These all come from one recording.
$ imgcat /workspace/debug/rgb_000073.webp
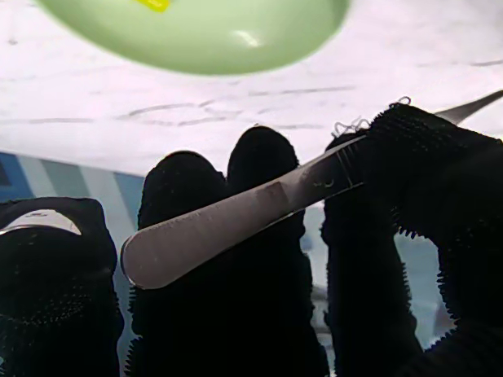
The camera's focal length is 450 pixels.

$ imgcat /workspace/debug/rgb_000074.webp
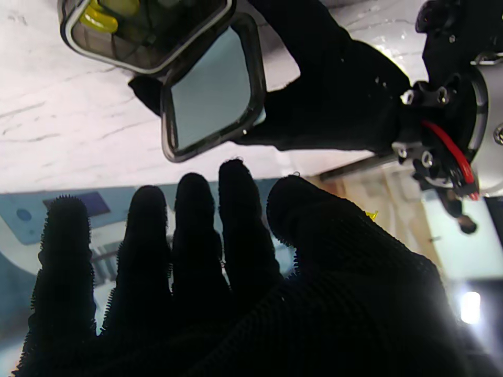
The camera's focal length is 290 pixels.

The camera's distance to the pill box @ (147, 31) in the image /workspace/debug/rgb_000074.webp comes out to six inches.
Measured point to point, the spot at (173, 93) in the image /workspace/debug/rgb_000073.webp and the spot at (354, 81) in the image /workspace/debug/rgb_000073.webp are four inches apart.
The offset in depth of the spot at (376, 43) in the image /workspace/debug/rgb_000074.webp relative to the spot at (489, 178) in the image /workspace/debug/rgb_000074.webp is three inches.
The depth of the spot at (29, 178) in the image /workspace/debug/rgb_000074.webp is twelve inches.
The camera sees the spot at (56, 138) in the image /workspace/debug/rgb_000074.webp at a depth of nine inches.
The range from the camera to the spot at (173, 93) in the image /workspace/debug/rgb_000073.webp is ten inches.
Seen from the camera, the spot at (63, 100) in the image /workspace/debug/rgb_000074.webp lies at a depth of eight inches.
